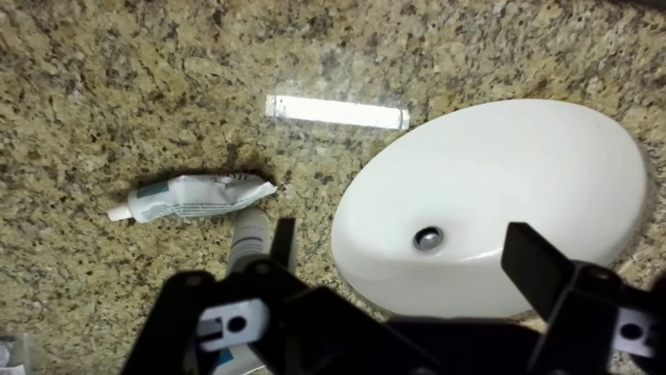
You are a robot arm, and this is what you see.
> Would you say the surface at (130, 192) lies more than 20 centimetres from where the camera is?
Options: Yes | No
Yes
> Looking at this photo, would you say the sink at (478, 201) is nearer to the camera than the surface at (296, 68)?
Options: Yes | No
No
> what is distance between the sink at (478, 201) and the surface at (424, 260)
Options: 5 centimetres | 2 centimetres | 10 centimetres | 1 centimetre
10 centimetres
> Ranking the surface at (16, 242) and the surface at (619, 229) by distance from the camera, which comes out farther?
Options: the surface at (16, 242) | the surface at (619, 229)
the surface at (619, 229)
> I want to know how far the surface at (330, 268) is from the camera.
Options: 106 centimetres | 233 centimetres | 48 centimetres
48 centimetres
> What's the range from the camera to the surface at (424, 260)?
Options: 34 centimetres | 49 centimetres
49 centimetres
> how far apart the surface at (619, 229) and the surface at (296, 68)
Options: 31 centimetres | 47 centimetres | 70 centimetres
47 centimetres
